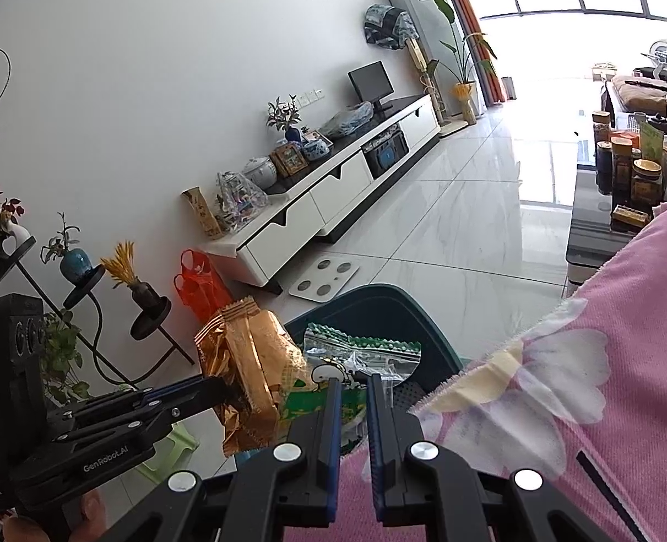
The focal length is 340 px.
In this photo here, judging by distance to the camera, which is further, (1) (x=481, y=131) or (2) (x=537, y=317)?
(1) (x=481, y=131)

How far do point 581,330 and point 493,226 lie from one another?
1470 mm

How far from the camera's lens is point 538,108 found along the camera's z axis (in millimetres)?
2568

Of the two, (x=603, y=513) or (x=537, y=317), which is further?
(x=537, y=317)

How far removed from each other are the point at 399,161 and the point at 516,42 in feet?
9.922

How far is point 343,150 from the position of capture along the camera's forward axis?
1.856 m

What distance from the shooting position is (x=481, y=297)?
115.8 centimetres

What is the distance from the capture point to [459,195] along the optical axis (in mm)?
1796

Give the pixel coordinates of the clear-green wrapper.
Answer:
(358,353)

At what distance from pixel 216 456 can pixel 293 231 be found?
3.619 feet

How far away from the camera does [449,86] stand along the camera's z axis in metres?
2.673

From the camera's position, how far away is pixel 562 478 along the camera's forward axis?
0.326ft

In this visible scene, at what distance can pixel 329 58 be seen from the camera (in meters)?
2.122

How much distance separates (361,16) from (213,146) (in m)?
1.847

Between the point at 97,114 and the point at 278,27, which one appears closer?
the point at 97,114

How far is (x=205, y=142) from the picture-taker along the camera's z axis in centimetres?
162.2

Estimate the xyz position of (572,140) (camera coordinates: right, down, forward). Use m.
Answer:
(1.703, -1.010, 1.873)

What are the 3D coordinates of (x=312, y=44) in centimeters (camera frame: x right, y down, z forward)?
(-16.8, -161.1, 200.5)
